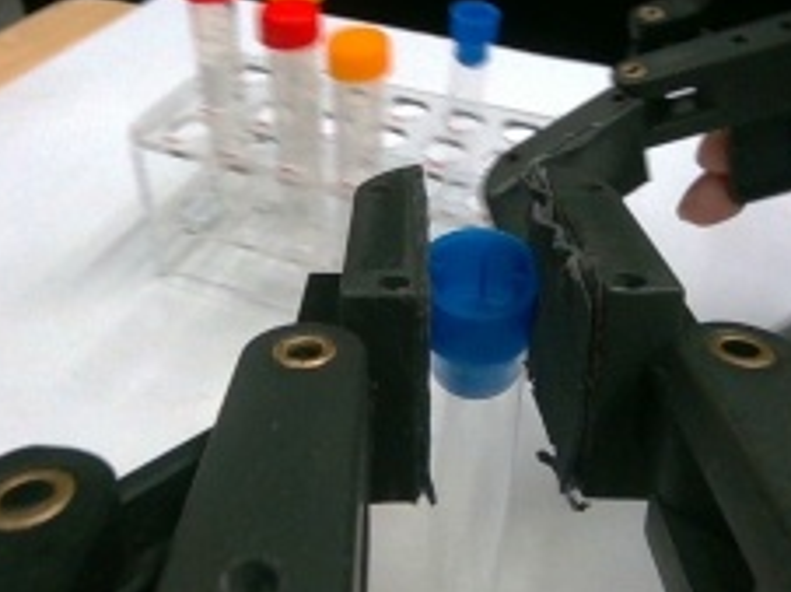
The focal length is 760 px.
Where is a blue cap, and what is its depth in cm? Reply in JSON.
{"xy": [484, 285], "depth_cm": 8.9}
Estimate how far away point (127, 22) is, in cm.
53.4
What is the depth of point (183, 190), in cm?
37.3
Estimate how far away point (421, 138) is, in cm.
29.3
